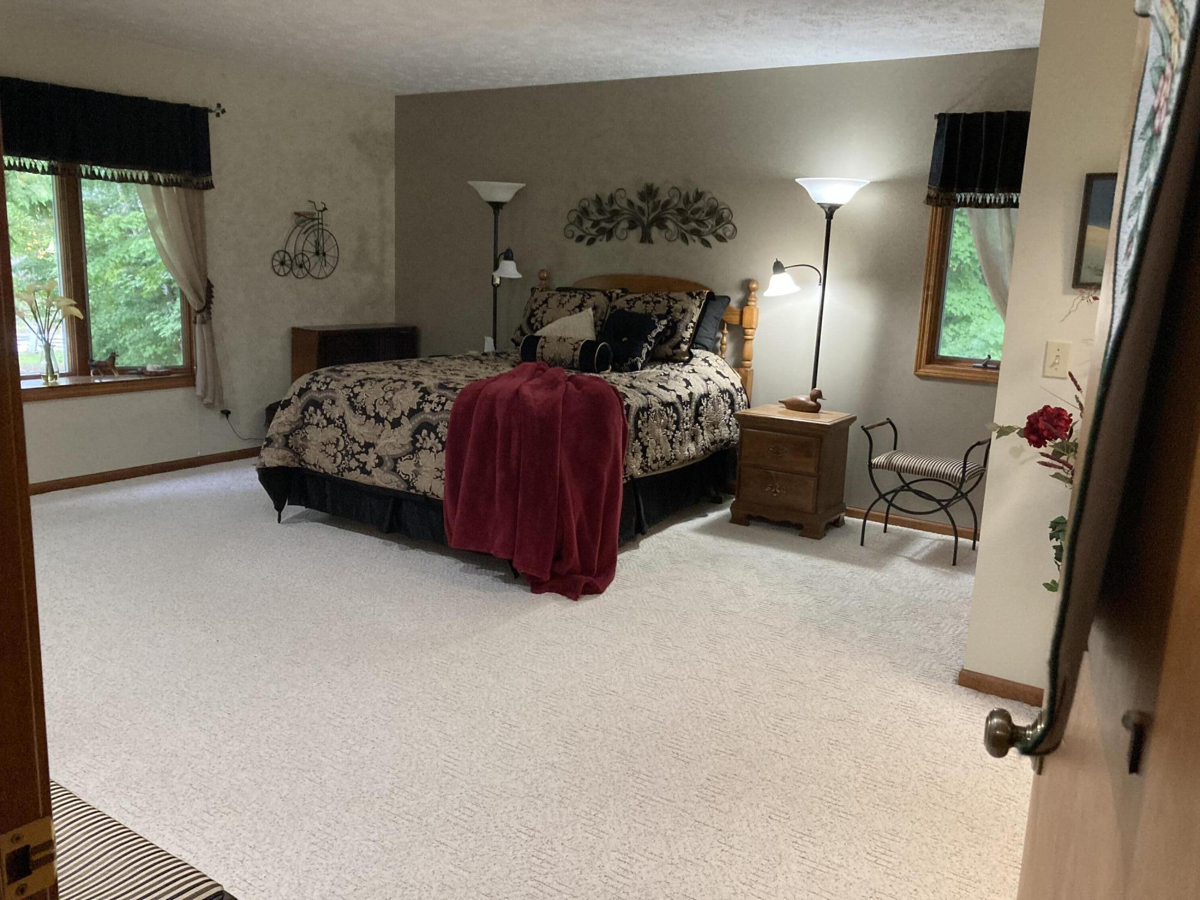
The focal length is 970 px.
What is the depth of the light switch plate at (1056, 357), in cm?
299.5
